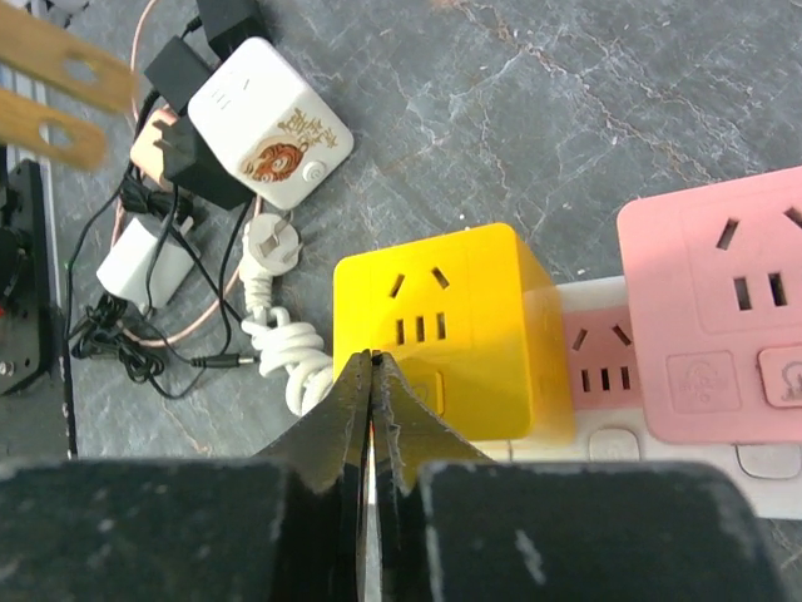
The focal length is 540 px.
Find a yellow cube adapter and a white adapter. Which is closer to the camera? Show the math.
Yellow cube adapter: pixel (447, 301), depth ≈ 15.1 cm
White adapter: pixel (278, 138), depth ≈ 25.9 cm
Comparison: 15.1 < 25.9
Closer: yellow cube adapter
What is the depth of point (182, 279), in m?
0.33
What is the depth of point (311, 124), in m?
0.26
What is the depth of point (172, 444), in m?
0.31
